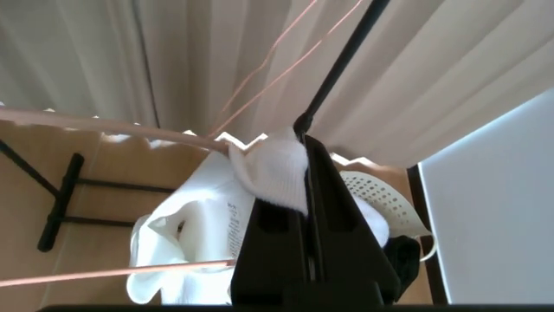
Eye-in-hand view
Along the viewing direction, how far away is the point at <449, 204>? Reply in plain English.
=> The range from the camera to the point at <449, 204> is 1385 mm.
Please determine how far apart the point at <449, 204> and the point at <492, 110> are. Reply in plain English.
=> The distance of the point at <449, 204> from the point at <492, 110> is about 490 mm.
What's the depth to the point at <240, 133>? Reply in plain English.
=> The z-distance from the camera to the point at <240, 133> is 1365 mm.
At what distance from the camera does the point at <475, 280> appear? Reply in plain English.
=> The point at <475, 280> sits 1201 mm from the camera.
Who is nearer to the camera, the point at <510, 19> or the point at <125, 80>? Reply in plain English.
=> Of the point at <510, 19> and the point at <125, 80>, the lower depth value goes to the point at <510, 19>.
Out of the point at <370, 54> and the point at <492, 110>, which is closer in? Reply in plain English.
=> In this photo, of the point at <370, 54> and the point at <492, 110>, the one closer to the camera is the point at <370, 54>.
Let me check the distance from the point at <125, 80> to the point at <240, 133>. Reply in plain English.
=> Straight-line distance, the point at <125, 80> to the point at <240, 133>: 530 mm.
How distant is the point at <475, 280> from the point at <370, 54>? Reply in plain English.
=> The Euclidean distance from the point at <370, 54> to the point at <475, 280> measures 1068 mm.
